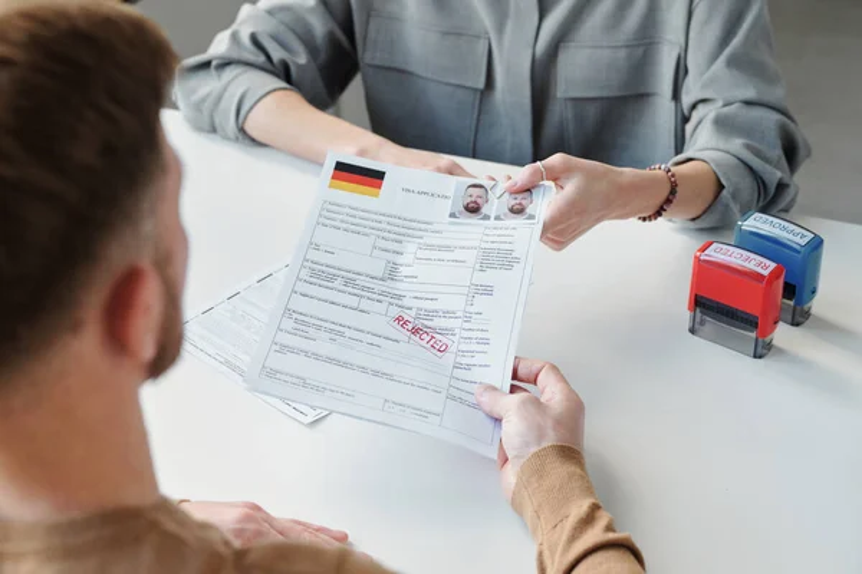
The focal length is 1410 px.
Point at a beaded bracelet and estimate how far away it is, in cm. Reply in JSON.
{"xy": [670, 195], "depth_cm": 134.7}
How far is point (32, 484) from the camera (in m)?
0.866
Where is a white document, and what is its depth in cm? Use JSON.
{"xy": [401, 302], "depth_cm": 120.4}
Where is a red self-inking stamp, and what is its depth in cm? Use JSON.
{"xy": [734, 299], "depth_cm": 121.8}
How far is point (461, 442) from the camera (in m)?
1.131
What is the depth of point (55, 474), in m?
0.866
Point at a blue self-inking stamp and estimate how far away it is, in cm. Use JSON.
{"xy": [788, 256], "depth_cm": 122.8}
